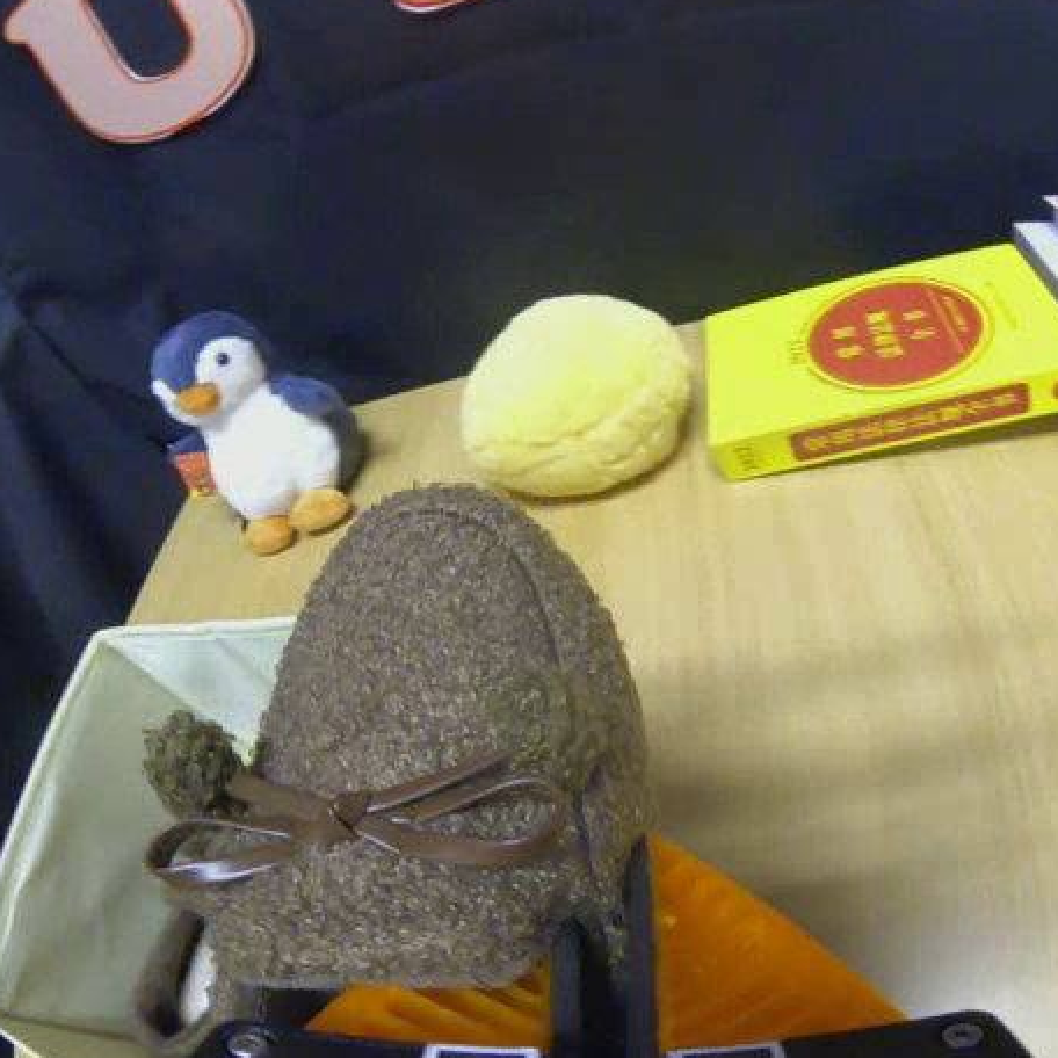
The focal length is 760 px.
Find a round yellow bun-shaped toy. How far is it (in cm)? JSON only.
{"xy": [576, 393], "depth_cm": 47.5}
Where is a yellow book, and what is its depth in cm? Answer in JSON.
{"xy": [901, 358], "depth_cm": 47.2}
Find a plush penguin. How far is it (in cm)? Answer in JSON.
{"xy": [263, 428], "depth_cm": 55.6}
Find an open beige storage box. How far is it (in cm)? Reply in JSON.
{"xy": [89, 834], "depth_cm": 29.3}
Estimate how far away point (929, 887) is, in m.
0.29
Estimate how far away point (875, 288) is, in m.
0.54
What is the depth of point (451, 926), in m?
0.10
